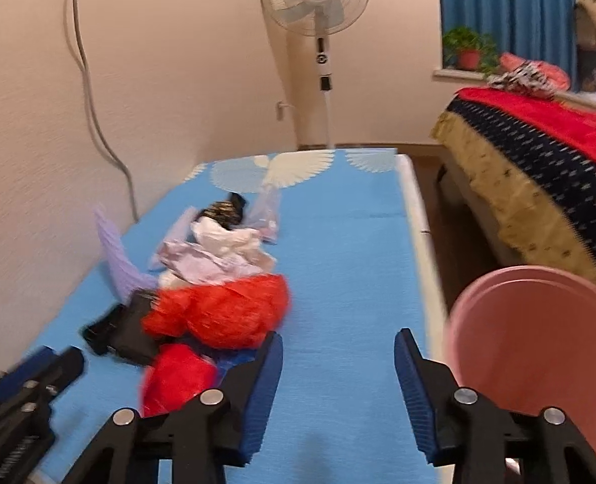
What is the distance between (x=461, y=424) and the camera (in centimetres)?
5.9

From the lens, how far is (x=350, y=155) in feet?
1.964

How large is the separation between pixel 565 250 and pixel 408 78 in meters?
1.343

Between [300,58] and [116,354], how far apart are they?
1564mm

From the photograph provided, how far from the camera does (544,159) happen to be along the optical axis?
380 millimetres

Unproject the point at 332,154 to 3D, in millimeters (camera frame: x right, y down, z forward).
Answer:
(67, -178, 607)

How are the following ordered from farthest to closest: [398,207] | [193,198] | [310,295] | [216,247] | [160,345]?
[193,198]
[398,207]
[216,247]
[310,295]
[160,345]

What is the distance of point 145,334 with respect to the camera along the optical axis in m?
0.259

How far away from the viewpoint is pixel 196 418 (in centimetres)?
6.6

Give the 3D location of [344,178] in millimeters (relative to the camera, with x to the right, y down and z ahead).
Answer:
(77, -108, 516)

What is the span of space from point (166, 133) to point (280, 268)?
441 millimetres

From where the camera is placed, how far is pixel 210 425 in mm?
66

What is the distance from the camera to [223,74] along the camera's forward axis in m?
0.798

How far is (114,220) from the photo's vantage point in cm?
46.0

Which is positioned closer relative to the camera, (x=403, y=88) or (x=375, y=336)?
(x=375, y=336)

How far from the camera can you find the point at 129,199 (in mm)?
492

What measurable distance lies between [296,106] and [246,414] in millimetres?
1656

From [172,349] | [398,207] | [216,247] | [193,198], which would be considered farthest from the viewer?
[193,198]

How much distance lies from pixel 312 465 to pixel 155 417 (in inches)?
5.19

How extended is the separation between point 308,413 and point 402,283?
0.150 metres

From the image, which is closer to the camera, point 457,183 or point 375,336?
point 375,336

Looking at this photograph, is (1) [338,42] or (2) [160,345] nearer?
(2) [160,345]

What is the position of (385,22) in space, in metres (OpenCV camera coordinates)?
(0.388, -1.099, 1.203)
